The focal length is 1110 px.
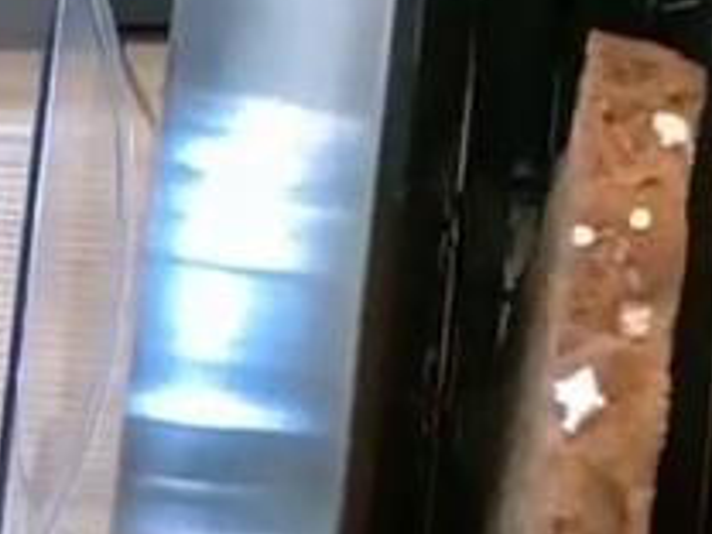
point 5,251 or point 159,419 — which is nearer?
point 159,419

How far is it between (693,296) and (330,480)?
0.139 feet

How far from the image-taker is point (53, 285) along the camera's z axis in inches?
12.51

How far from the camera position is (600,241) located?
9.5 cm

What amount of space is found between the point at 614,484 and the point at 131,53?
0.875 ft

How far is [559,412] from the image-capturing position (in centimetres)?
9.1

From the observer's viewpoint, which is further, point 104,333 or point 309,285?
point 104,333

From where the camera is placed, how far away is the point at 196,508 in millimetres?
121

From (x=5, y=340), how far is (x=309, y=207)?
0.216m

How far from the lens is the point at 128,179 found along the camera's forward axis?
32.0 cm

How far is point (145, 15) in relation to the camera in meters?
0.323

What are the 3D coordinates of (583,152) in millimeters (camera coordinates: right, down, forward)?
(20, -10, 98)

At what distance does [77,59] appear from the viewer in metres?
0.329

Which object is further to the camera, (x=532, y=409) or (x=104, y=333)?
(x=104, y=333)

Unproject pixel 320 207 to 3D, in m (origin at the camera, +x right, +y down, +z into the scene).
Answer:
(-0.004, -0.006, 0.122)

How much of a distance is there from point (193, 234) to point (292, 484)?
0.107 feet

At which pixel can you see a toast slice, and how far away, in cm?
[573, 470], 8.9 cm

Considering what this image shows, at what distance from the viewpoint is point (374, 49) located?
12.5 centimetres
